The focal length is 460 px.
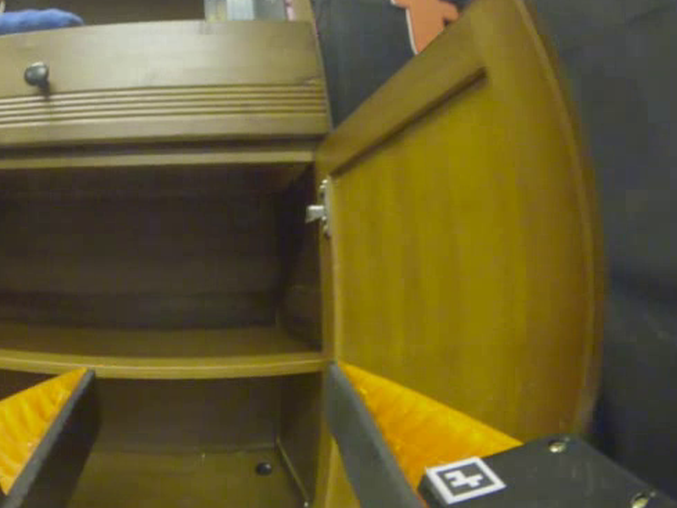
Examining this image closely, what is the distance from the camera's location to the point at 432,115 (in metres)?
0.23

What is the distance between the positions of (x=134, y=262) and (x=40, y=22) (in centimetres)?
46.0

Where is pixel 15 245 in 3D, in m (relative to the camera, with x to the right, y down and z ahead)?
(-0.535, 0.002, 0.605)

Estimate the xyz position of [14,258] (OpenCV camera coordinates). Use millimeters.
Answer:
(-538, 27, 607)

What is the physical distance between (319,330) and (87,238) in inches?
17.60

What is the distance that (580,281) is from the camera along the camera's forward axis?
0.15 meters

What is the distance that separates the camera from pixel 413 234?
0.28m

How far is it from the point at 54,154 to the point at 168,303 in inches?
16.53

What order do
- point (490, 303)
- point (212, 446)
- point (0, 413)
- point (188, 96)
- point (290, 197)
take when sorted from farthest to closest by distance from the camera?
point (212, 446)
point (290, 197)
point (188, 96)
point (490, 303)
point (0, 413)

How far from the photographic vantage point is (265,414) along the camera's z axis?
790 mm

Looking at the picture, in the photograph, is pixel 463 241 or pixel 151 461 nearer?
pixel 463 241

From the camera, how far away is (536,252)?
17.1 centimetres

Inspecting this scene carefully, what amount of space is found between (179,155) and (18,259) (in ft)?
1.53

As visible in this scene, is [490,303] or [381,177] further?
[381,177]

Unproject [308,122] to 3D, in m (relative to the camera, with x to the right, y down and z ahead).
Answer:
(-0.026, -0.144, 0.414)

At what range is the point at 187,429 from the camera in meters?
0.74

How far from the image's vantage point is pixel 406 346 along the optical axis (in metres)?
0.29

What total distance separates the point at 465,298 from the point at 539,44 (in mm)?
137

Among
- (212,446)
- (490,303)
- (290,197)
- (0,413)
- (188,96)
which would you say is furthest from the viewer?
(212,446)

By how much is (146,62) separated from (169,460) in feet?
2.45

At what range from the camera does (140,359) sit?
423 mm

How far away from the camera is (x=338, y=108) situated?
87.3 centimetres

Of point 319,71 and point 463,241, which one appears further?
point 319,71
